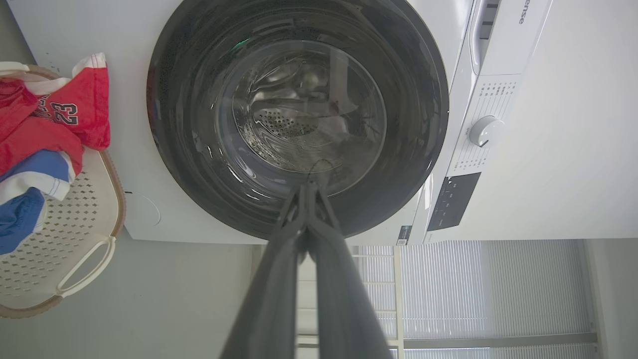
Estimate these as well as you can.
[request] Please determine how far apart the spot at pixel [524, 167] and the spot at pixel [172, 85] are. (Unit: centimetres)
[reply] ~69.4 cm.
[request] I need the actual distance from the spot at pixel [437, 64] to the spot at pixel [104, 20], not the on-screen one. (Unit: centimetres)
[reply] ~50.8 cm.
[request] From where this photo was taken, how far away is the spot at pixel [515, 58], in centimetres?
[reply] ~38.2 cm.
